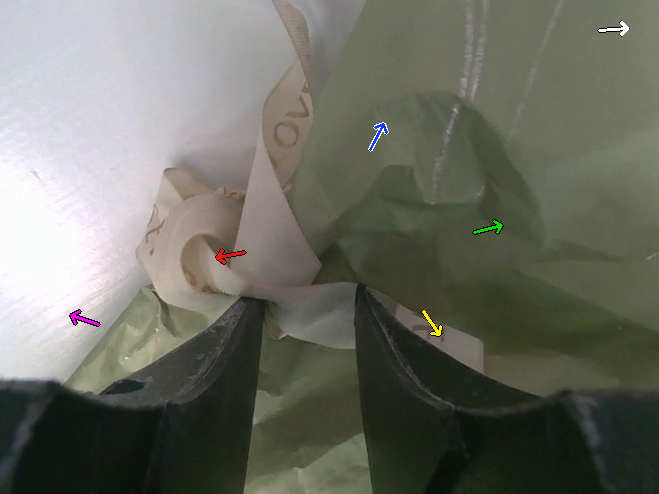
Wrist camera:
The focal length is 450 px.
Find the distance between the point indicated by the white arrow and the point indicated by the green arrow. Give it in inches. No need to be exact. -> 2
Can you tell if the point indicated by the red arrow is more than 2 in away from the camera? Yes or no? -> Yes.
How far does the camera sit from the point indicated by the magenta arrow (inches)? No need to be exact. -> 7
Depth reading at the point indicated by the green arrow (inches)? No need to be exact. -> 5
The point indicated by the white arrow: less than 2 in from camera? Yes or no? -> No.
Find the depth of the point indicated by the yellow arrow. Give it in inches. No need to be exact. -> 5
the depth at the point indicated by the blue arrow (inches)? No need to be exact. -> 5
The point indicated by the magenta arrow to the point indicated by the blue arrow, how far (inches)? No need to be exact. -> 5
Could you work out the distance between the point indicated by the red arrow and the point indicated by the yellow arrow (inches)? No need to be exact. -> 3
